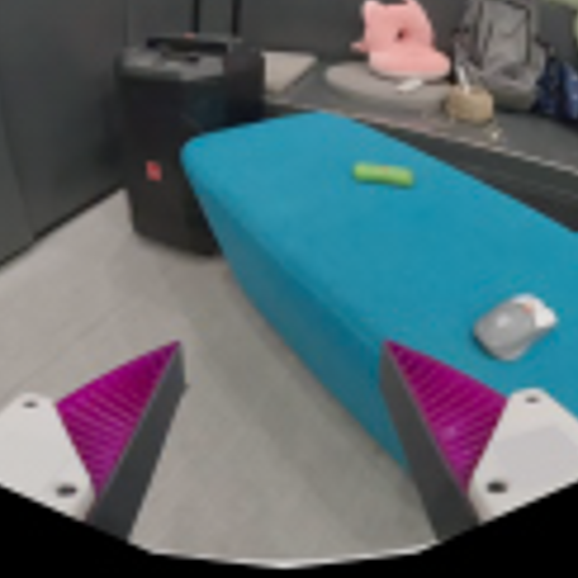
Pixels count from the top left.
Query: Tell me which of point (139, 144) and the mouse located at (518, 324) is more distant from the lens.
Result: Point (139, 144)
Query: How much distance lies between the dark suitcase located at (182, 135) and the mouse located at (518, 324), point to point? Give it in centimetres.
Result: ~81.5 cm
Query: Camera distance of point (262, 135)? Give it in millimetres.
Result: ~891 mm
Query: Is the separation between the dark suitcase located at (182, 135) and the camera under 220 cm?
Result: Yes
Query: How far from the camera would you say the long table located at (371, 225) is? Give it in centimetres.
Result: ~64.0 cm
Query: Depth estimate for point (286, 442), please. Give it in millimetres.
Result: ~835 mm
